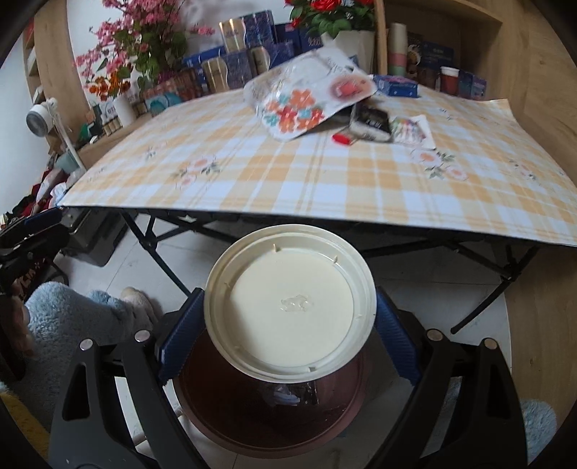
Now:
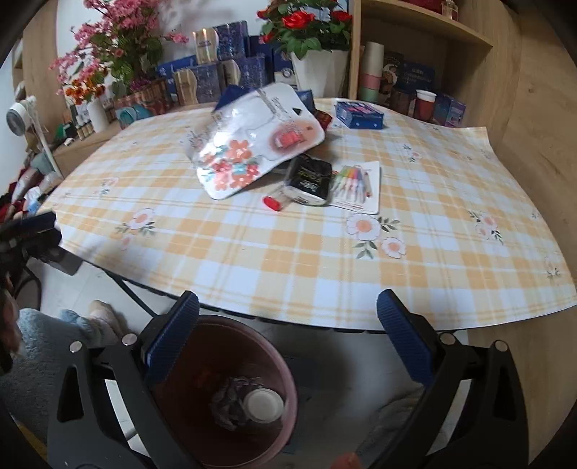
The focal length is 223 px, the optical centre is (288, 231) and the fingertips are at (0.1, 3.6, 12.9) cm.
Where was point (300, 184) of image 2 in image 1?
[366, 121]
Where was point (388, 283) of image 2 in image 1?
[461, 196]
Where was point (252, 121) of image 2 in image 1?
[311, 75]
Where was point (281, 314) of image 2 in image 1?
[378, 217]
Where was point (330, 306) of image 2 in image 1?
[421, 210]
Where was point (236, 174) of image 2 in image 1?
[301, 118]
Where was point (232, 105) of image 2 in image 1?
[288, 63]
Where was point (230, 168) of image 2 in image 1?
[294, 113]
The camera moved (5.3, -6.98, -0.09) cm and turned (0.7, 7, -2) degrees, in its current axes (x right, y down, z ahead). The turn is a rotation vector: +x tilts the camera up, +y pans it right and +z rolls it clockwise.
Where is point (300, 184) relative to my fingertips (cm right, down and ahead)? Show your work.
Match in image 1: (366, 121)
Lens distortion: too large to triangulate
Depth by eye: about 23.5 cm
Right of the camera = (x - centre x) * depth / focal length = (300 - 288) * 23.5 / 223 = 1.3 cm
Down from the camera = (y - centre y) * depth / focal length = (184 - 231) * 23.5 / 223 = -5.0 cm
Offset = (right, down, depth) - fingertips = (1.3, -5.0, 23.5) - (0.1, 3.6, 12.9) = (1.2, -8.6, 10.6) cm
Would the fingertips close on that exact spot? no
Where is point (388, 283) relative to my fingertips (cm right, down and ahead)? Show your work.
Match in image 1: (461, 196)
Lens distortion: too large to triangulate
Depth by eye: about 17.6 cm
Right of the camera: about 8.7 cm
Down from the camera: about 4.5 cm
Offset = (right, down, depth) - fingertips = (8.7, 4.5, 17.6) - (0.1, 3.6, 12.9) = (8.6, 0.9, 4.7) cm
Would the fingertips close on that exact spot? no
